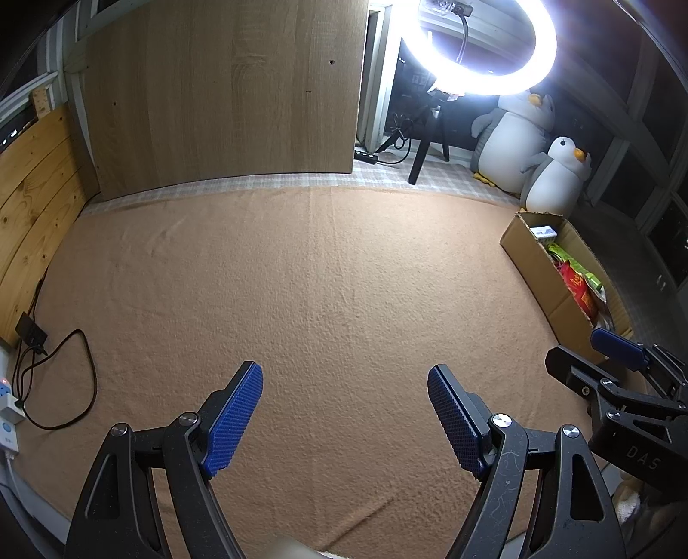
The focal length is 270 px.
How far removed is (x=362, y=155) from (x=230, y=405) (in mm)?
521

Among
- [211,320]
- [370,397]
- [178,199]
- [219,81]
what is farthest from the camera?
[178,199]

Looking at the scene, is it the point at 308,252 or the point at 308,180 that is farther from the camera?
the point at 308,180

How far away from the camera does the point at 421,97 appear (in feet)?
1.291

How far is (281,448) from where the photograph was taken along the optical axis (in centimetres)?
19.6

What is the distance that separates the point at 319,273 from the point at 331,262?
23 millimetres

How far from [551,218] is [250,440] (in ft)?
1.836

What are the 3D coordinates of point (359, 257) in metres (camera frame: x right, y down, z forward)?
(0.018, -0.044, 0.328)

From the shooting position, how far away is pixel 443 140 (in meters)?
0.487

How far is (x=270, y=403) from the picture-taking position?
21.8cm

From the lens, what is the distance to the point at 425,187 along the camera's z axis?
0.454m

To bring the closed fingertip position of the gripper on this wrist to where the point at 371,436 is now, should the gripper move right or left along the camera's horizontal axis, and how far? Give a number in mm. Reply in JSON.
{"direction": "right", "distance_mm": 23}

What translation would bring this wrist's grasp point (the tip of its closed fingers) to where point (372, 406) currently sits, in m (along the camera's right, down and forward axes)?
(0.025, 0.069, 0.096)

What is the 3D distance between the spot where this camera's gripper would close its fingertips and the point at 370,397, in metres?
0.120

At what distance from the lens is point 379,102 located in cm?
42.2

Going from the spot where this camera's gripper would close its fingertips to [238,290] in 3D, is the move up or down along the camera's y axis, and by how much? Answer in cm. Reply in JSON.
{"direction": "up", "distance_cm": 3.7}

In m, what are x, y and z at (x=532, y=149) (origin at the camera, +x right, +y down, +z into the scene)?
(0.394, -0.301, 0.392)

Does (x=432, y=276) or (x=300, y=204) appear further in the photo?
(x=300, y=204)

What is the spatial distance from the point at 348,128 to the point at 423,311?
1.075ft

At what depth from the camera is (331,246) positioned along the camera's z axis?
335 millimetres

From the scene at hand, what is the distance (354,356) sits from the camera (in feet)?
0.832

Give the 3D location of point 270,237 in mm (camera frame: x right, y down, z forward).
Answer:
(-99, -73, 335)

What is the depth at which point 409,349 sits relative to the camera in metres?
0.263

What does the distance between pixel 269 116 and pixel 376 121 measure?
8.63 inches

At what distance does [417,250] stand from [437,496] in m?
0.295

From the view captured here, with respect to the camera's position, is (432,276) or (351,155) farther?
(351,155)

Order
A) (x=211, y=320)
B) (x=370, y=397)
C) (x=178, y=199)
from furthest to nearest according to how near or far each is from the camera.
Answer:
(x=178, y=199), (x=211, y=320), (x=370, y=397)
